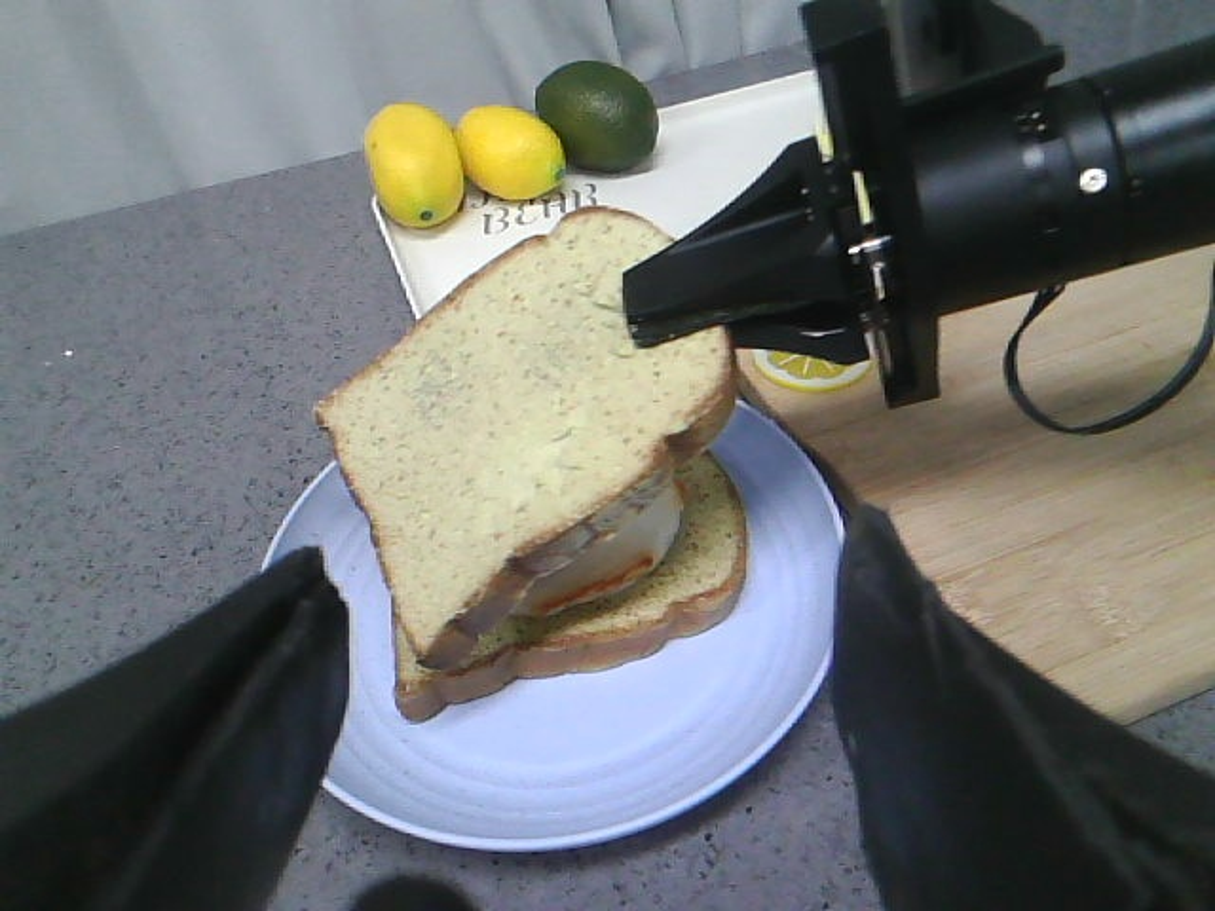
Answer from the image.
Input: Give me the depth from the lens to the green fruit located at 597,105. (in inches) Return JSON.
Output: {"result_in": 23.4}
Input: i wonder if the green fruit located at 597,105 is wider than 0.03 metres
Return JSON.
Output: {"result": true}
